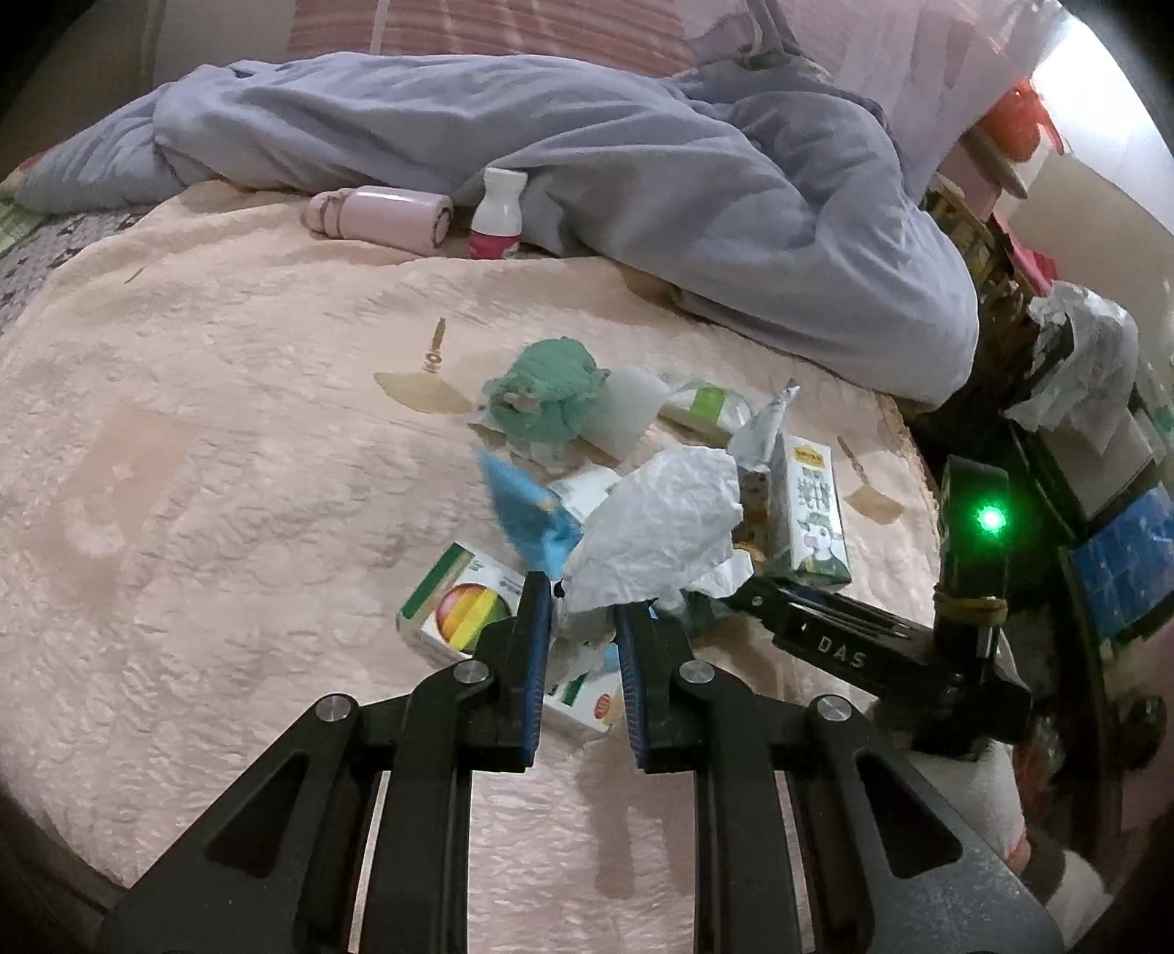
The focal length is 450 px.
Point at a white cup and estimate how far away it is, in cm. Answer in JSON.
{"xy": [624, 410], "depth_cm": 28.8}
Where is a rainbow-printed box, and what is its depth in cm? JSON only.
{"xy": [461, 601], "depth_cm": 18.8}
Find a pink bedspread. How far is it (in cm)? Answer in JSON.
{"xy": [219, 514], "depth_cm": 19.3}
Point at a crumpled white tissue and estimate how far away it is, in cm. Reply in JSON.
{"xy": [660, 535], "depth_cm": 12.1}
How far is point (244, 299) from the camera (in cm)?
28.2
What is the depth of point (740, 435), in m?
0.29
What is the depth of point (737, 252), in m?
0.34
